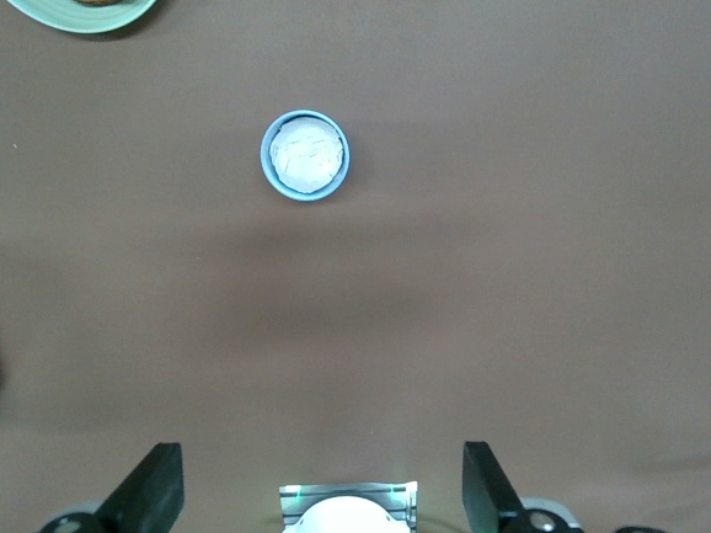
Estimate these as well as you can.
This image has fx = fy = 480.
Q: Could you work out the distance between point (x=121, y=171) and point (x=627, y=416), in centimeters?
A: 70.9cm
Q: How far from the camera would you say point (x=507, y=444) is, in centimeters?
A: 65.0cm
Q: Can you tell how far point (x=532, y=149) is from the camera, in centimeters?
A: 52.5cm
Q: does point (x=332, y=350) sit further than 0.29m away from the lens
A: yes
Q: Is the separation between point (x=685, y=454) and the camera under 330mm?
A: no
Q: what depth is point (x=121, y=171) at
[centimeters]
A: 52.3cm
